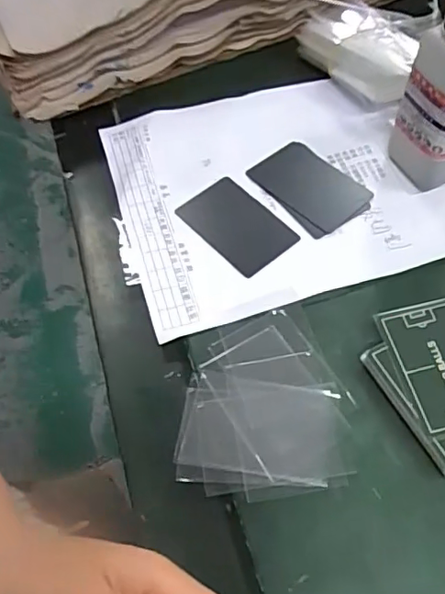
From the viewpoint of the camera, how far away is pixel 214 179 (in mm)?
437

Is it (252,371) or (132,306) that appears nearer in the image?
(252,371)

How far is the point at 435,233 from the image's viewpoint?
1.280 feet

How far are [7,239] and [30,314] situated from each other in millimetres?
232

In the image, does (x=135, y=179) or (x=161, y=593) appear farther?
(x=135, y=179)

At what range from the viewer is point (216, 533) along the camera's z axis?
0.301 m

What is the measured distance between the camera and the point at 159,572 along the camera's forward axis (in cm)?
22.5

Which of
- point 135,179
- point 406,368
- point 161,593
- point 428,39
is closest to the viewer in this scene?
point 161,593

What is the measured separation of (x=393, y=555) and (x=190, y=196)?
28.3cm

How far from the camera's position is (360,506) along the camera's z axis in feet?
0.966

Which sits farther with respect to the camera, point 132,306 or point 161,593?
point 132,306

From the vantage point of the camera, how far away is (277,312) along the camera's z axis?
366 mm

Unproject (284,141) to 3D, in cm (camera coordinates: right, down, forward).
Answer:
(5.2, -12.1, 45.0)

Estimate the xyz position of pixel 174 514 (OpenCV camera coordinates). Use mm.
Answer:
(-27, 126, 308)

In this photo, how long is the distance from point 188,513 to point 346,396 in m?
0.117

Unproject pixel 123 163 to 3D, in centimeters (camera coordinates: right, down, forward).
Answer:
(-7.6, -10.1, 44.8)

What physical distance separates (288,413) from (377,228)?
0.520ft

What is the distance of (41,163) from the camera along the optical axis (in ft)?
5.120

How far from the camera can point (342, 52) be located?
466 millimetres

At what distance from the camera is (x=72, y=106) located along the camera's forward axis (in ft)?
1.573

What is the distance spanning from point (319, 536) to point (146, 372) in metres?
0.150

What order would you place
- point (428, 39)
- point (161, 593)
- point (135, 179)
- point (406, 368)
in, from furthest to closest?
point (135, 179) → point (428, 39) → point (406, 368) → point (161, 593)

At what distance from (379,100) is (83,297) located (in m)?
0.982
